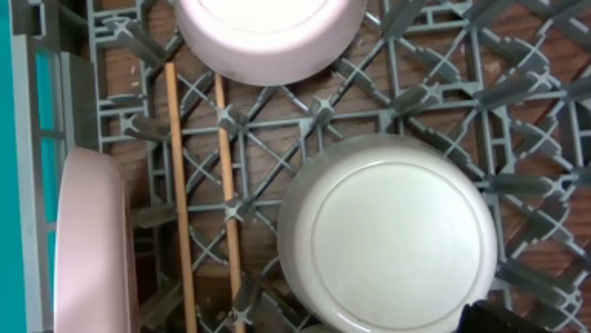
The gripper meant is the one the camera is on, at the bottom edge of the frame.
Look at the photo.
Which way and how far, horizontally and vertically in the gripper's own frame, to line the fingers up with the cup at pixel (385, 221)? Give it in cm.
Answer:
right: 7.9 / down: 6.4
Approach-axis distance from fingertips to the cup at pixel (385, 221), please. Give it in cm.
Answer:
13.4
